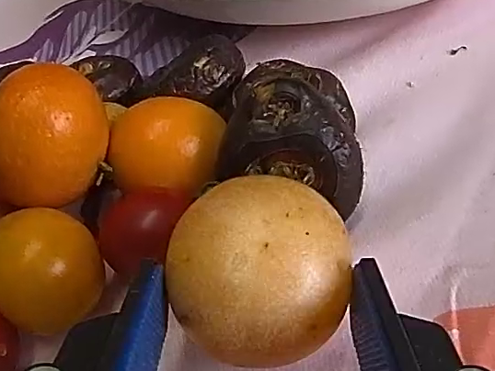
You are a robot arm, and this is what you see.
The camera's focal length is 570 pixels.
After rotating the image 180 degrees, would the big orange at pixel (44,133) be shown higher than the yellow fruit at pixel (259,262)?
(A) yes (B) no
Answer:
(B) no
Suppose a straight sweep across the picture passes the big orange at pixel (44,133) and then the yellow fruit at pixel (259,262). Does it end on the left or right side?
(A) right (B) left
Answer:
(A) right
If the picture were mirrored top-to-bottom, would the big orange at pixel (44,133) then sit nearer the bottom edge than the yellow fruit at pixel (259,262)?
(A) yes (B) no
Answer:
(A) yes
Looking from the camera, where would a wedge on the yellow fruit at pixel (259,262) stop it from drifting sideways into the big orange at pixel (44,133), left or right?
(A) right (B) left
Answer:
(B) left
